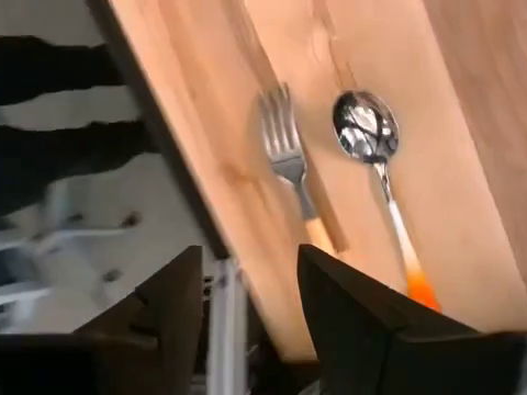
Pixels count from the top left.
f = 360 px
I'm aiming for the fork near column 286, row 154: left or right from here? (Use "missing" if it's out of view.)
right
